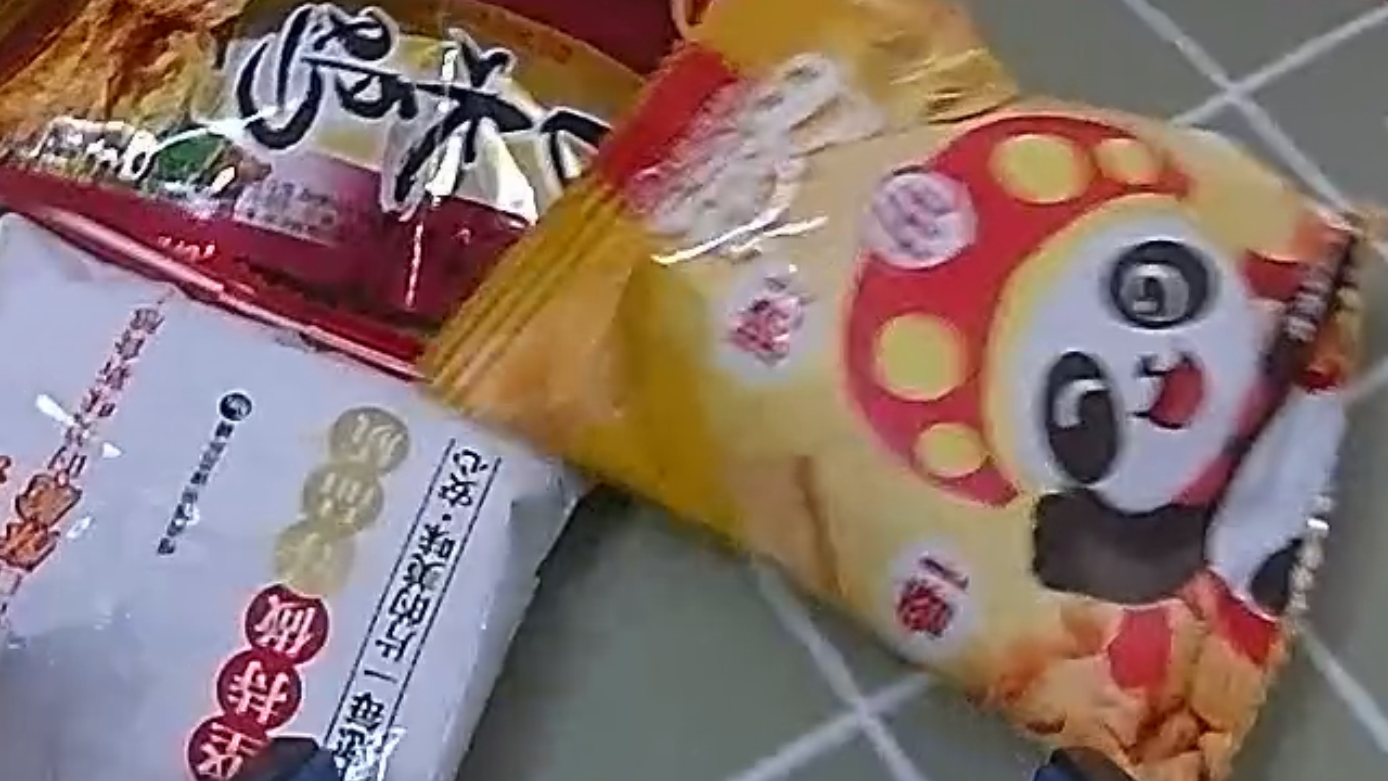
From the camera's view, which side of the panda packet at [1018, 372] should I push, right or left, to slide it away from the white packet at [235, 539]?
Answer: left
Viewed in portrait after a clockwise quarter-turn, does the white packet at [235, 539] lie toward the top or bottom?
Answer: top
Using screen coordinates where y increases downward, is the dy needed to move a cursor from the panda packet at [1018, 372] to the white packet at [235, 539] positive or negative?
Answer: positive
